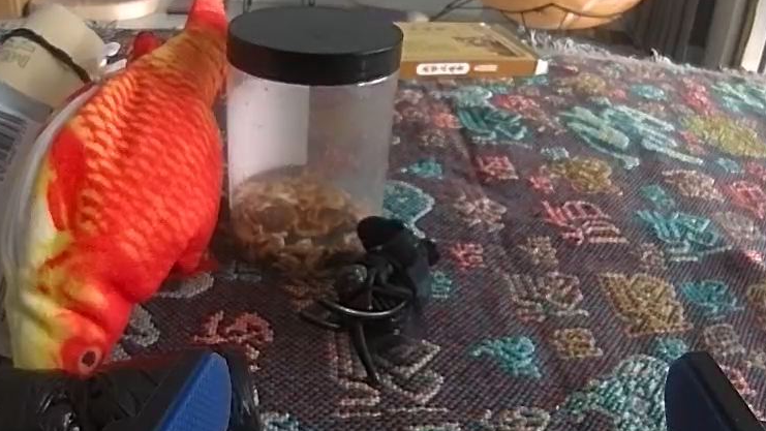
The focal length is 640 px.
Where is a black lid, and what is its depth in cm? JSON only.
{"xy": [314, 48], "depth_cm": 26.9}
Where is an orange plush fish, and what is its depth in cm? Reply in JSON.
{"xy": [114, 211], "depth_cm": 22.3}
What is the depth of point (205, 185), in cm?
27.0
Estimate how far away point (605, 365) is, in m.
0.28
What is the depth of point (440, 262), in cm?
33.9
